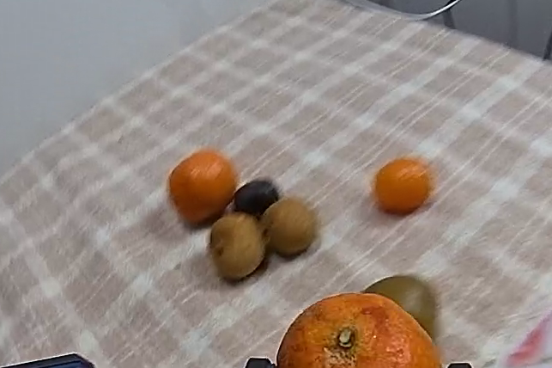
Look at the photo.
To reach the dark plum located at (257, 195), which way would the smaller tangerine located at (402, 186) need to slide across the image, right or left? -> left
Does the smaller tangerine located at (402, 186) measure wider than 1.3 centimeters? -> yep
